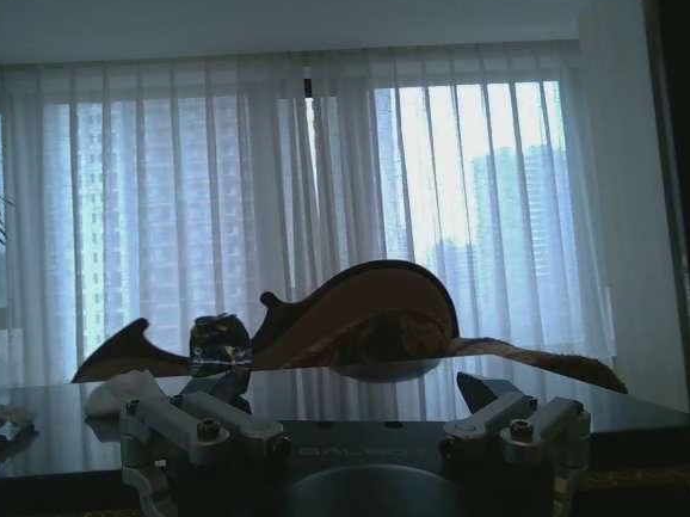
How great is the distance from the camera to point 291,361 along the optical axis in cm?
176.9

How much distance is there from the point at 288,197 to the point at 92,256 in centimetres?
113.5

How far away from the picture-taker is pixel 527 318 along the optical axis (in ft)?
8.828

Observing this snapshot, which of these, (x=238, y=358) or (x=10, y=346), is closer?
(x=238, y=358)

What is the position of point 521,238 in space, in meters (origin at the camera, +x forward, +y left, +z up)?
(2.746, -1.016, 0.116)

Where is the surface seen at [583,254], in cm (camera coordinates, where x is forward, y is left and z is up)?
(276.9, -138.5, 1.9)

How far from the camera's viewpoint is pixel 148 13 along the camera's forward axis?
6.786 ft

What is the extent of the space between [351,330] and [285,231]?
103.3 centimetres

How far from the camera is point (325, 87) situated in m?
2.762

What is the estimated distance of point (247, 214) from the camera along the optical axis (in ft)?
8.609

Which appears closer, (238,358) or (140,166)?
(238,358)

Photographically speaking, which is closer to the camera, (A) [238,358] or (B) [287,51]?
(A) [238,358]

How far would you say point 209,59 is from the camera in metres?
2.696

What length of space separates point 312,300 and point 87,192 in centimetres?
151.5

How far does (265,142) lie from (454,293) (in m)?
1.376

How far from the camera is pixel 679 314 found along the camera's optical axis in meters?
1.814

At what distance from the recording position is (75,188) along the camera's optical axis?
2.551m

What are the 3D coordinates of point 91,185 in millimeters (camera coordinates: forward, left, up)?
(2568, 1424, 410)

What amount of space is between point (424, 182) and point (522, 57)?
3.209 feet

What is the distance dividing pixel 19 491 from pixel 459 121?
2817 mm

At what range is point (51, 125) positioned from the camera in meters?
2.591
